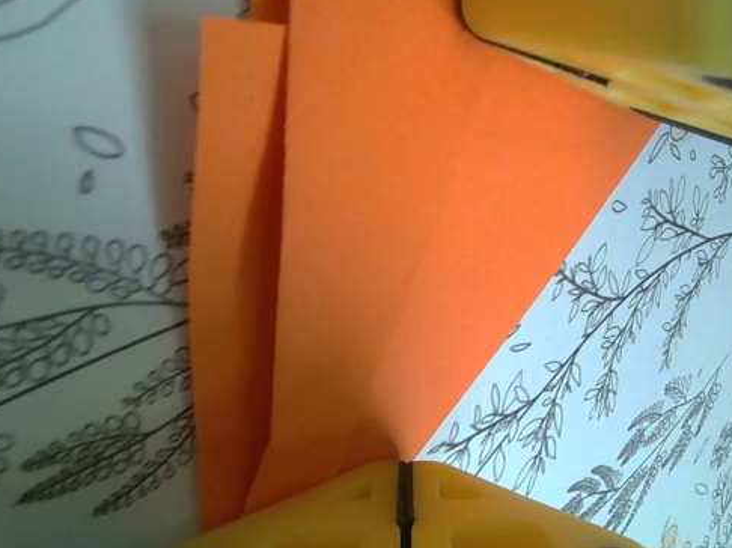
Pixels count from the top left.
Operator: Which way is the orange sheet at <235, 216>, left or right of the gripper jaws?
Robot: Left
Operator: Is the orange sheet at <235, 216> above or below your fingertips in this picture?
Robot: Above
